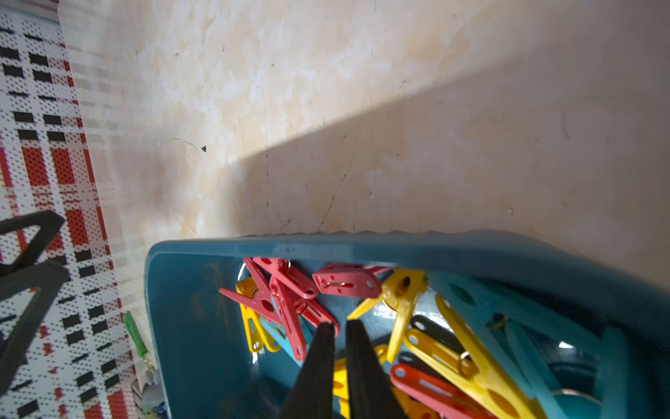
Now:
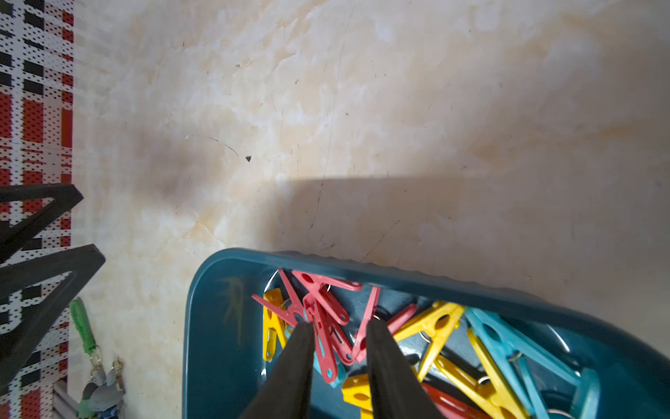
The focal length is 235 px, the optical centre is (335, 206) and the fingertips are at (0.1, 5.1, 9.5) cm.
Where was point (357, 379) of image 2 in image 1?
[335, 363]
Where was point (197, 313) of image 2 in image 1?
[159, 315]
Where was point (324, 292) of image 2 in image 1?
[285, 271]
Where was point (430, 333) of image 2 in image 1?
[392, 303]
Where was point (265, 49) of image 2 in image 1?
[192, 25]
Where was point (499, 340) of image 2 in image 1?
[474, 304]
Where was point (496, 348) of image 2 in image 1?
[471, 315]
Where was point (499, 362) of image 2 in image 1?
[477, 332]
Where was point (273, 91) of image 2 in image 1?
[208, 68]
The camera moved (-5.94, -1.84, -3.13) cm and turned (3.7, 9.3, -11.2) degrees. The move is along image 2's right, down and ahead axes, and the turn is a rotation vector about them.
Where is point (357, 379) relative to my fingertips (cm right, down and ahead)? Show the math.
In image 1: (335, 363)
Lens distortion: small
Corrected for the turn = (335, 363) rotated by (-3.7, -9.3, 11.2) degrees = (261, 383)
Parallax in x = 261 - 357 = -96 px
Pixels from centre = 261 - 335 = -74 px
Depth = (focal length × move right - pixels from centre × move ahead) / parallax = (235 × (-5.94) - (-74) × (-3.13)) / (-96) = (-1395.9 - 231.62) / (-96) = -1627.52 / (-96) = 17.0 cm
Right of the camera ≈ 1.6 cm
Down from the camera ≈ 11.6 cm
Offset = (right, down, depth) - fingertips = (1.6, 11.6, 17.0) - (0.1, 5.1, 9.5) = (1.5, 6.5, 7.5) cm
If I closed now, would that point be between the fingertips? no
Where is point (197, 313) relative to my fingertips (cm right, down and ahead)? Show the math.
In image 1: (159, 315)
Lens distortion: small
Corrected for the turn = (159, 315) rotated by (-3.7, -9.3, 11.2) degrees = (59, 306)
Parallax in x = 59 - 197 = -138 px
Pixels from centre = 59 - 335 = -276 px
Depth = (focal length × move right - pixels from centre × move ahead) / parallax = (235 × (-5.94) - (-276) × (-3.13)) / (-138) = (-1395.9 - 863.88) / (-138) = -2259.78 / (-138) = 16.4 cm
Right of the camera ≈ -9.7 cm
Down from the camera ≈ 7.0 cm
Offset = (right, down, depth) - fingertips = (-9.7, 7.0, 16.4) - (0.1, 5.1, 9.5) = (-9.8, 1.9, 6.9) cm
If I closed now, would that point be between the fingertips? no
